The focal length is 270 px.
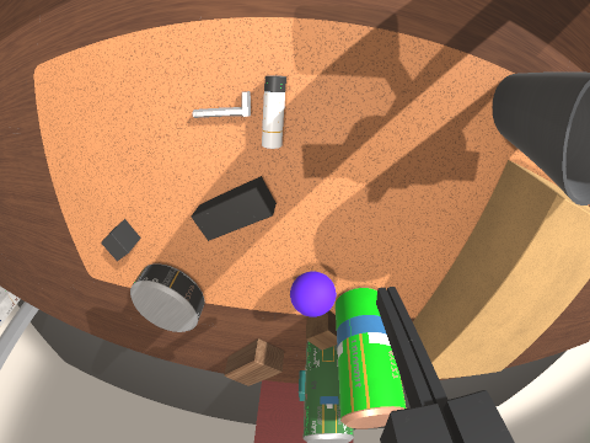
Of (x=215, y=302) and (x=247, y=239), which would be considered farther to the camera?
(x=215, y=302)

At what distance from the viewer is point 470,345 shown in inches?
8.29

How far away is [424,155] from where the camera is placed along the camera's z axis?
7.28 inches

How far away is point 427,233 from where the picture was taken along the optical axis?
0.222 metres

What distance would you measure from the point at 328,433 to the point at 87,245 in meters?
0.347

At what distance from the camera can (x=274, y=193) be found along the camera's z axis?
21.3 centimetres

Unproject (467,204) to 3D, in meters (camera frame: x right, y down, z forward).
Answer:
(0.154, -0.015, 0.203)

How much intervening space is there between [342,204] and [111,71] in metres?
0.228

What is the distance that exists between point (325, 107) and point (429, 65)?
0.083 metres

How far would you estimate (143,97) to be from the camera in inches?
6.85

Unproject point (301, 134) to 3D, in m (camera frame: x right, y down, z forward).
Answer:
(0.004, -0.063, 0.186)

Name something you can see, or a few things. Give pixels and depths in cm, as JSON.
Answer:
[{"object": "block", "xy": [235, 209], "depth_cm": 19.9}, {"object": "battery", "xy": [273, 111], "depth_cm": 16.4}, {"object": "cup", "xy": [547, 124], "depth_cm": 9.2}, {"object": "hex key", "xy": [228, 111], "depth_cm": 17.4}, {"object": "can", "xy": [365, 362], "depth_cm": 18.7}, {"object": "ball", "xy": [312, 294], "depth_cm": 22.1}]

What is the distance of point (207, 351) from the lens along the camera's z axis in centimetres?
36.2

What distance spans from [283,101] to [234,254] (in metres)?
0.148

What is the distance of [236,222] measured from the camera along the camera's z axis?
20.4cm

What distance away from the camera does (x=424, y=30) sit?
0.443 ft

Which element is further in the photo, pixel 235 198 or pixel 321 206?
pixel 321 206
